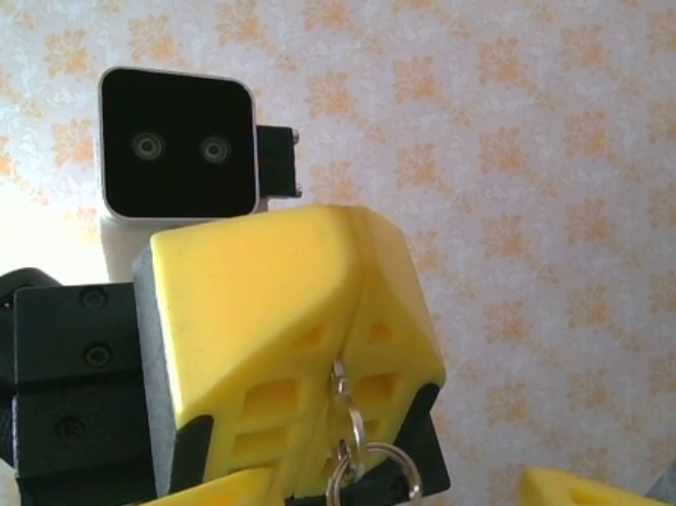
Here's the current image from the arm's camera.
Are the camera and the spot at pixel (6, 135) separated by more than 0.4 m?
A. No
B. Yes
B
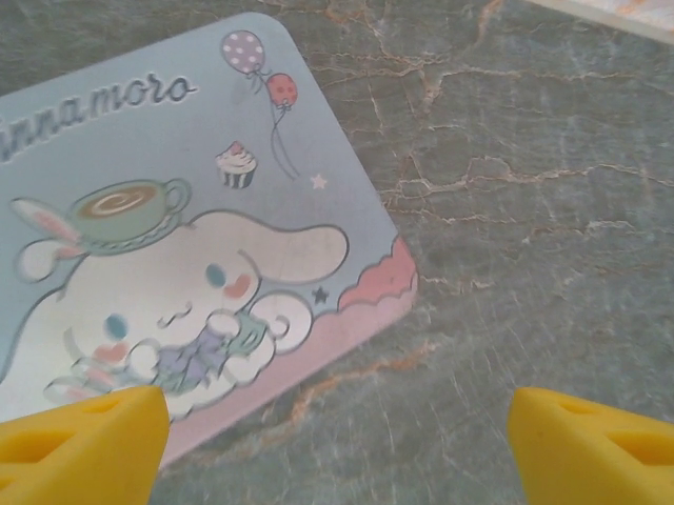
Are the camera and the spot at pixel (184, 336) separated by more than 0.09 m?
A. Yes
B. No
A
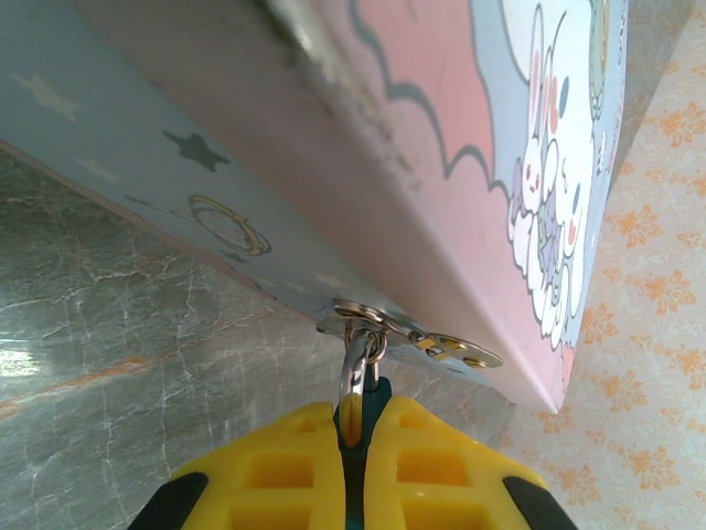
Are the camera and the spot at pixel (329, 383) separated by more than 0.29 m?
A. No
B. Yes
A
